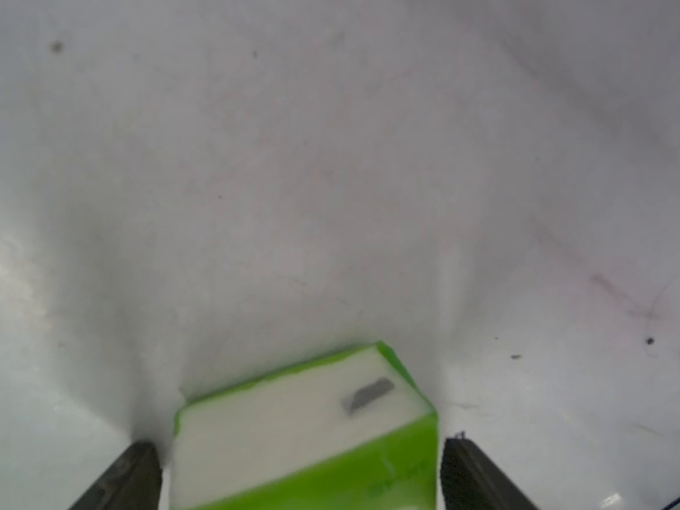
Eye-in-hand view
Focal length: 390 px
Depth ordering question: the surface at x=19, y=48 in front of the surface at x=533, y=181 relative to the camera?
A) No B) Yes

B

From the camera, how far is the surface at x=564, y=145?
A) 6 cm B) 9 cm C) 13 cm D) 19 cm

B

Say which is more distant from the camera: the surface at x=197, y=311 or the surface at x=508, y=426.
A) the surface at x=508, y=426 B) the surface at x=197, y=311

A

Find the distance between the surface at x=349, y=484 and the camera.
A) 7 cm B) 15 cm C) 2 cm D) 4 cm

A

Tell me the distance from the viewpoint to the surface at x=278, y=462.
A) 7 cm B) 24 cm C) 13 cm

A

